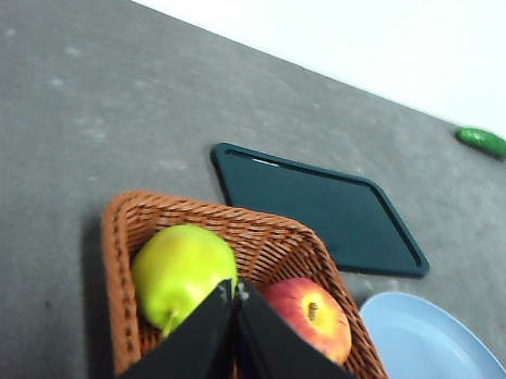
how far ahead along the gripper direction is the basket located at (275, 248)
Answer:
Approx. 0.267 m
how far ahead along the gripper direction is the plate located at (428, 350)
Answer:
Approx. 0.294 m
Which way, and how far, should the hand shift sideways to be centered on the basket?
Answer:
0.035 m right
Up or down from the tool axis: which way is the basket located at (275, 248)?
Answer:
Down
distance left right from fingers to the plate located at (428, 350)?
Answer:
0.192 m right
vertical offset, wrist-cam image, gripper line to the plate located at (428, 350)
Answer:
0.245 m down
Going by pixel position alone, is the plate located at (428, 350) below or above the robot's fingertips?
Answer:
Below
